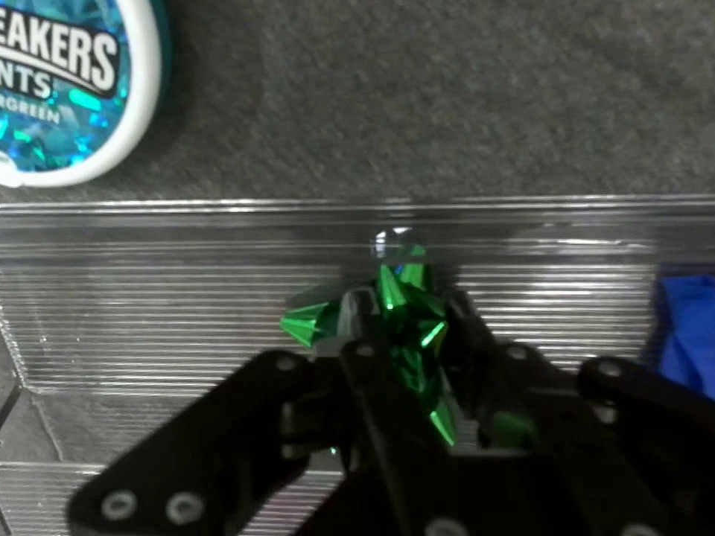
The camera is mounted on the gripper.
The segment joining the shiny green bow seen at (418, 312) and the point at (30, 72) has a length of five inches.
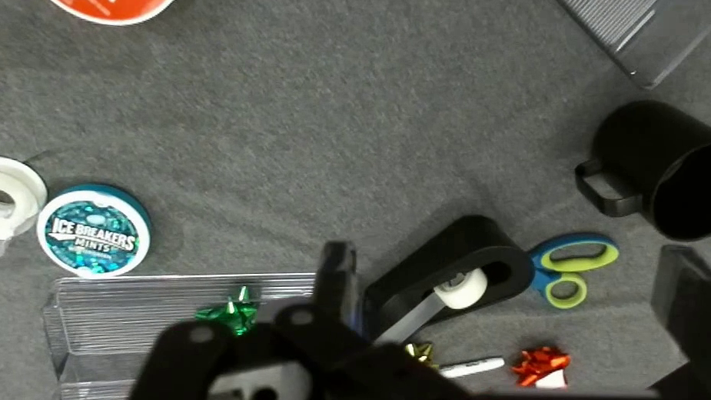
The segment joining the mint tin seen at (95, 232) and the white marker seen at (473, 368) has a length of fifteen inches.
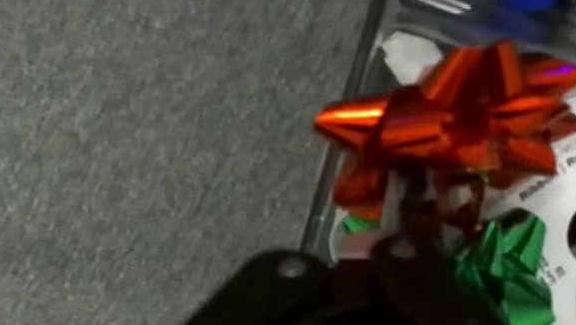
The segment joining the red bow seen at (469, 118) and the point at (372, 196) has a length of one inch.
